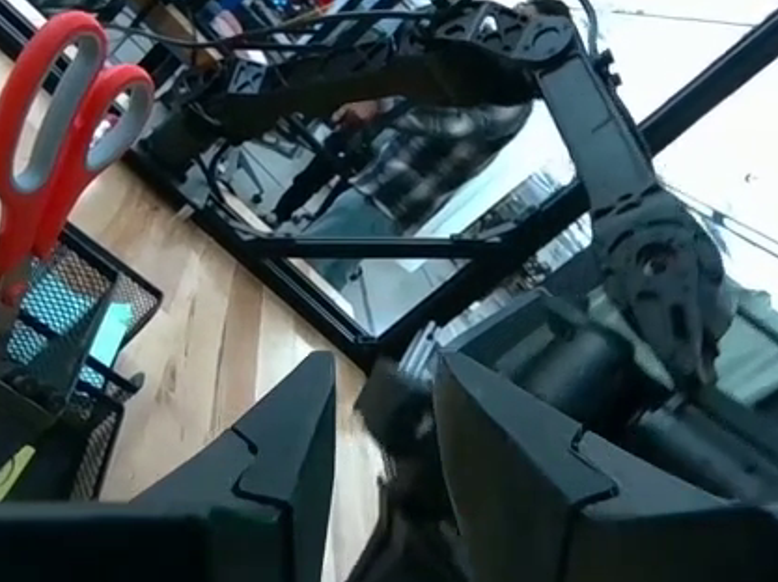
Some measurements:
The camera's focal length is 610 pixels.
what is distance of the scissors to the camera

The camera's distance to the scissors comes out to 22.4cm.

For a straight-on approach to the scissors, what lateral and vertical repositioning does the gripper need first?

To line the gripper up with the scissors, it should move 12.4cm left and 1.0cm up.

